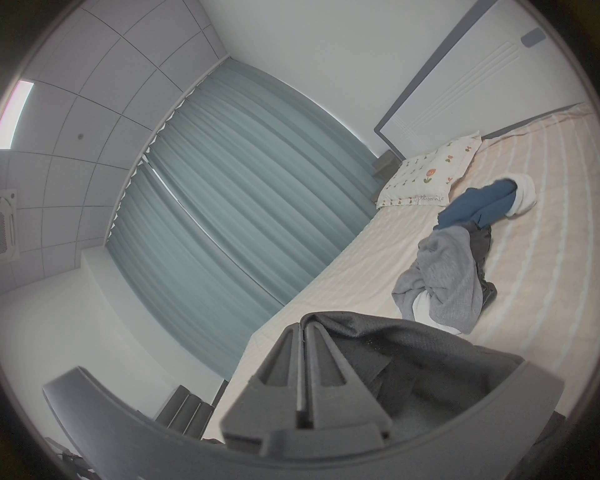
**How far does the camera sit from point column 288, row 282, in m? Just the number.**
1.542

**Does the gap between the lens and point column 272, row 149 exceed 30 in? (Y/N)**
Y

